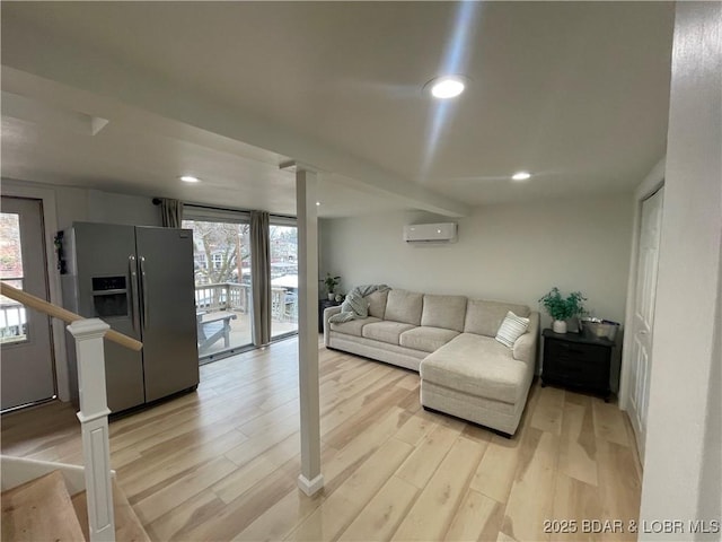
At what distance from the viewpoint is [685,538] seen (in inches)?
17.3

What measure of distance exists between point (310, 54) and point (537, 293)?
12.5ft

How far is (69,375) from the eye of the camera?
3047mm

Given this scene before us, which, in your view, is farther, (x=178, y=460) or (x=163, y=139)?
(x=178, y=460)

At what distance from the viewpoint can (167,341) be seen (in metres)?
3.13

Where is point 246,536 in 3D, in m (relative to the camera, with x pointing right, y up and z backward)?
(-0.63, -1.47, -1.67)

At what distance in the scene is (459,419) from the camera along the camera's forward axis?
283 cm

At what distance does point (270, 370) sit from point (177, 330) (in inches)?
48.9

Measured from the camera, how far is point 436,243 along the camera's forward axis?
4.61m

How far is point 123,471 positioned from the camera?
213 cm

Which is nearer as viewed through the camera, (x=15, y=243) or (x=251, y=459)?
(x=251, y=459)

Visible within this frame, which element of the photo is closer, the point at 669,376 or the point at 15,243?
the point at 669,376

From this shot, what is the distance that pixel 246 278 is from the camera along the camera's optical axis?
15.8 ft

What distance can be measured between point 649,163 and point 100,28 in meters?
3.07

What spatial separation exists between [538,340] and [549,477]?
1930 mm

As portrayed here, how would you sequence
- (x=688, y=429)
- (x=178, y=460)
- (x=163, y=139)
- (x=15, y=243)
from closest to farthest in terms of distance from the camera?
(x=688, y=429) < (x=163, y=139) < (x=178, y=460) < (x=15, y=243)

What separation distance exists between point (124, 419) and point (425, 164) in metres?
3.46

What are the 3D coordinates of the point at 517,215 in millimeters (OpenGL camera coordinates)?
(2013, 719, -3896)

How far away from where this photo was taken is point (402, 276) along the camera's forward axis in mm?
5062

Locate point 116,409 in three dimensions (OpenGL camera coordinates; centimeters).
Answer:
(-222, -125, -275)

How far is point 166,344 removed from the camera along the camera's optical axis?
3.12 meters

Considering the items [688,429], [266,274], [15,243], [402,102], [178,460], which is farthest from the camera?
[266,274]

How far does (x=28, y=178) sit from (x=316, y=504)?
3.60 m
